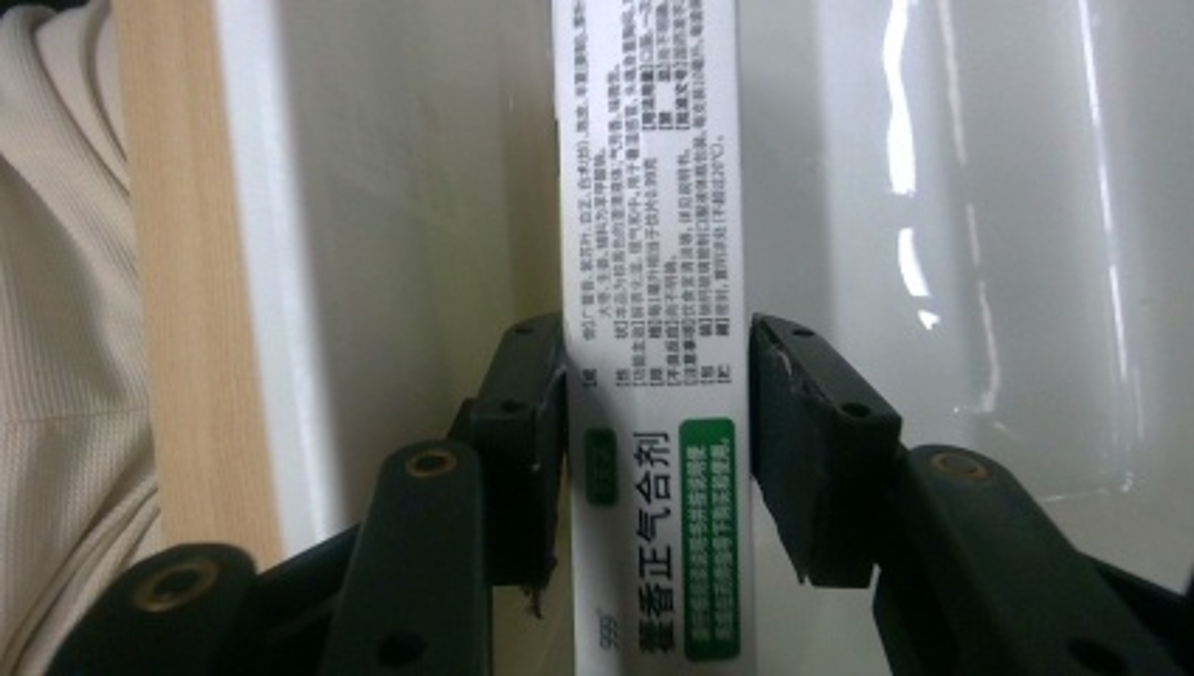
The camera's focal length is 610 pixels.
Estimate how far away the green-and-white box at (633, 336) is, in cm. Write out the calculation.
True size ≈ 2.6 cm
Opposite edges: (568, 339), (745, 333)
Size in pixels = √((745 − 568)² + (339 − 333)²) = 177 px
Distance = focal length × true size / size in pixels = 610 × 2.6 / 177 = 9.0 cm
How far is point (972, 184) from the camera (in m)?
0.175
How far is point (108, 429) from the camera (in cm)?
25.5
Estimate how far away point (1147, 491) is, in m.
0.171
